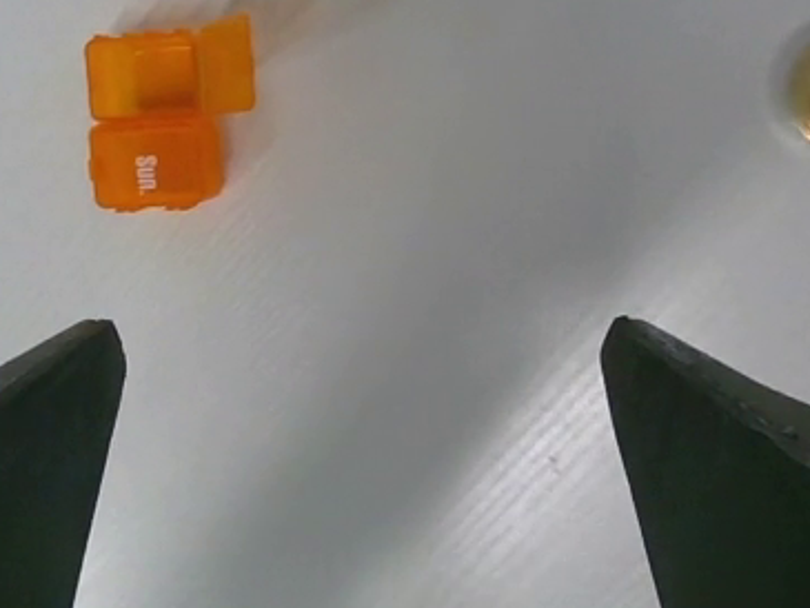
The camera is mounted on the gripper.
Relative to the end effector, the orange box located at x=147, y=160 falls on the left.
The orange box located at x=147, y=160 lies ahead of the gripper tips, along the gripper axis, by 117 millimeters.
